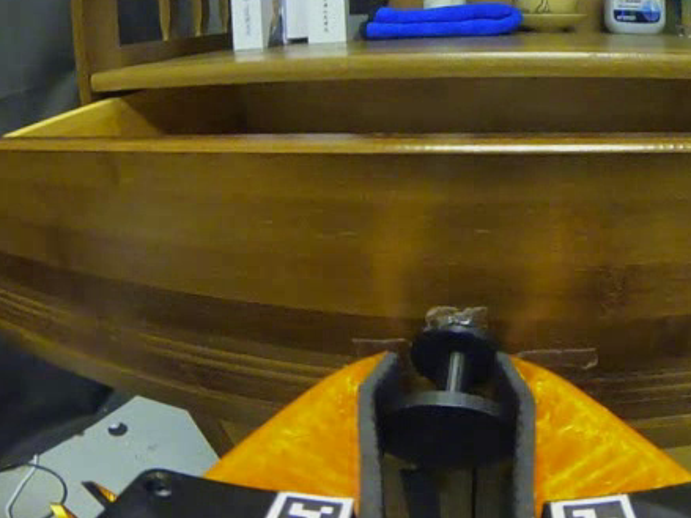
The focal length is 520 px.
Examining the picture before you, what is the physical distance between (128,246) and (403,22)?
334 millimetres

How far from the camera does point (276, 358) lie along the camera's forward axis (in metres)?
0.176

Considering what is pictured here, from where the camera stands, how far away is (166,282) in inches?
6.88

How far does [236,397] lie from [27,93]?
2.773ft

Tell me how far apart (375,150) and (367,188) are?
1.2cm

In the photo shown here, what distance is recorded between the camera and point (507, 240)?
12.9cm

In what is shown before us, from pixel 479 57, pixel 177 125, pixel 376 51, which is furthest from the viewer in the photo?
pixel 177 125

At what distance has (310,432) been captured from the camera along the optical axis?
111 millimetres

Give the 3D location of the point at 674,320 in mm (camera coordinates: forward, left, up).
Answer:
(129, -94, -25)

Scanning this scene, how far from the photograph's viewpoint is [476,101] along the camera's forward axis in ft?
1.150

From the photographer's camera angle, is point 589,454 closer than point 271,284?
Yes

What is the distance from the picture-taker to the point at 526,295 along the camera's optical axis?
137 millimetres

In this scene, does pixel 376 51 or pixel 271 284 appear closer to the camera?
pixel 271 284

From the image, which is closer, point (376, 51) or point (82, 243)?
point (82, 243)

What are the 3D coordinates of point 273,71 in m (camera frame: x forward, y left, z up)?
(0.269, 0.044, 0.116)

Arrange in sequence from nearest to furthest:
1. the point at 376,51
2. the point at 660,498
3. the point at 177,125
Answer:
the point at 660,498
the point at 376,51
the point at 177,125

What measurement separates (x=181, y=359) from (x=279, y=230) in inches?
3.37

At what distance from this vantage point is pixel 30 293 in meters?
0.214

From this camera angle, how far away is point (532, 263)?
0.430 ft

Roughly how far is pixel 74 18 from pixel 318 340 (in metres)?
0.306

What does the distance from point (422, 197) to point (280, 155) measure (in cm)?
4.0

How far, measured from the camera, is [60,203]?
6.90 inches

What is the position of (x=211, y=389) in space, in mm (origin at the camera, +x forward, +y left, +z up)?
(197, 55, -61)
